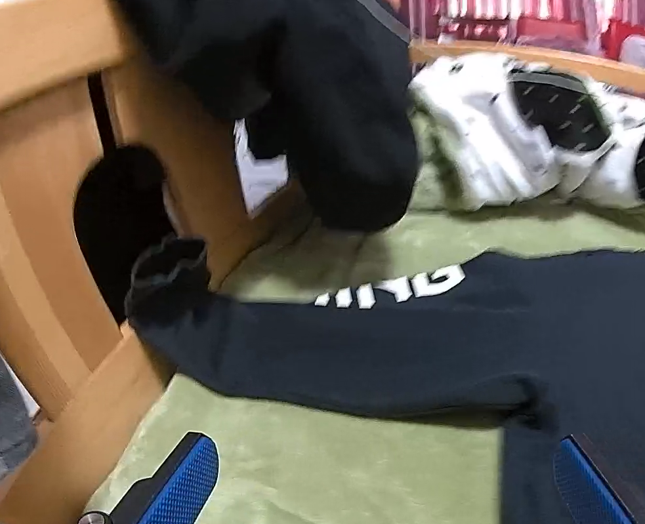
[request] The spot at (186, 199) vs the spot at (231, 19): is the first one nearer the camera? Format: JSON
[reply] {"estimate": false}
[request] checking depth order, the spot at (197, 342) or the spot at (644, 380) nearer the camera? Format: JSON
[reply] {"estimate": "spot at (644, 380)"}
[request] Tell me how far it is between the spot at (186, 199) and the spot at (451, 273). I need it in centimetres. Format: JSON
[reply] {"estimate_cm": 31.7}
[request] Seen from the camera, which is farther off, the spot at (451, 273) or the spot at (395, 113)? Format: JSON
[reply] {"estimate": "spot at (451, 273)"}
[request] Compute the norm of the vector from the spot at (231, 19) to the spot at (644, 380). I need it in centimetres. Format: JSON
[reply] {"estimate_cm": 48.2}
